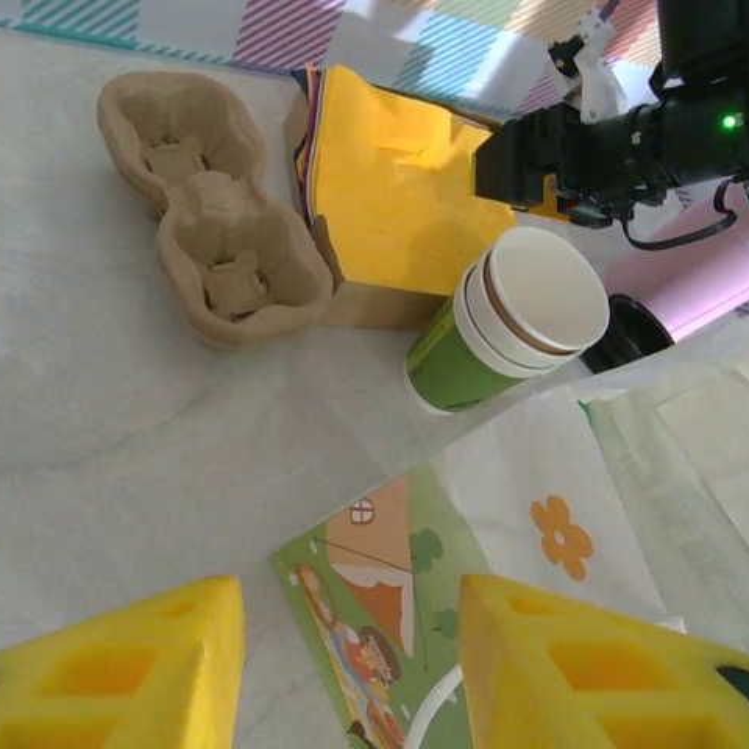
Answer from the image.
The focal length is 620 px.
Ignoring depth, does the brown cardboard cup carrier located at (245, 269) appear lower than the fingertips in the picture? no
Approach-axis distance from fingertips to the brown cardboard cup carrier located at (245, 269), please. 0.364m
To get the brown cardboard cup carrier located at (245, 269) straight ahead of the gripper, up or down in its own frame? down
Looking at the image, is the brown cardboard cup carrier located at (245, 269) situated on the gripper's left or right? left
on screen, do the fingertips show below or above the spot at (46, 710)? above
